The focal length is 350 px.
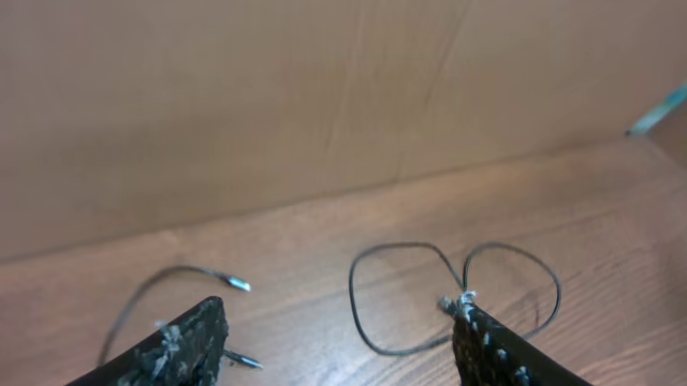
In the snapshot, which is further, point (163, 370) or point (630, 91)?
point (630, 91)

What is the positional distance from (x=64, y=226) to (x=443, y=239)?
0.543 metres

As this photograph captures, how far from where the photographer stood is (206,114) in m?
0.389

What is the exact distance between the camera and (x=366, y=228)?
1.876 ft

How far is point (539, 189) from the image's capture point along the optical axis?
2.301 feet

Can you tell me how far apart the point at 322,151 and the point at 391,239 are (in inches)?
7.18

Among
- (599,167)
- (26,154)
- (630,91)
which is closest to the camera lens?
(26,154)

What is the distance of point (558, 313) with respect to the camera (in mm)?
535

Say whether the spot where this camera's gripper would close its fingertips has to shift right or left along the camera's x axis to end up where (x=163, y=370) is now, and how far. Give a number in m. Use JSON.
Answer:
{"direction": "left", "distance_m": 0.032}

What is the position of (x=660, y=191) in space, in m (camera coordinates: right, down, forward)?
(0.699, -0.004, 0.763)

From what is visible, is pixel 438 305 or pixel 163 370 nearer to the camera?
pixel 163 370

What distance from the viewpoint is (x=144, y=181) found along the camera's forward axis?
430 millimetres

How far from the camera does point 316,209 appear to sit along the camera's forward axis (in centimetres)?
57.9

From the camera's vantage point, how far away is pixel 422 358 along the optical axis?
0.460 metres

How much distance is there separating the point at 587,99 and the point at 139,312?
0.836 meters

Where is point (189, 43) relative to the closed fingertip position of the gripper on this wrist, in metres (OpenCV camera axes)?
(-0.143, -0.173, 0.227)

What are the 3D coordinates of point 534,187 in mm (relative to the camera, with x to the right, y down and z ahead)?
(383, -13, 703)

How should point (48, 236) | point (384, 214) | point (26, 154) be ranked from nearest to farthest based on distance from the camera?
point (26, 154) < point (48, 236) < point (384, 214)

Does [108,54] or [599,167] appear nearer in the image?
[108,54]

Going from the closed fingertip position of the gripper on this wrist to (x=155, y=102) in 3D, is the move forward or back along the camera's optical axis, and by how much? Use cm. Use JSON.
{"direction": "forward", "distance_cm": 26.0}

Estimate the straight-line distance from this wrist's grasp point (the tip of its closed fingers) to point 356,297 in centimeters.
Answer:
41.8

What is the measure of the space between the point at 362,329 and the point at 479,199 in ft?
1.116

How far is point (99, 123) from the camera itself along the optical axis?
1.151 feet

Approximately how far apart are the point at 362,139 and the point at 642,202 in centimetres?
64.5

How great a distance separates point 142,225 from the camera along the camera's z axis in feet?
1.604

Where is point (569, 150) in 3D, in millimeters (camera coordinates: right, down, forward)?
(519, -99, 799)

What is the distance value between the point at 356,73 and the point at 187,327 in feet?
1.286
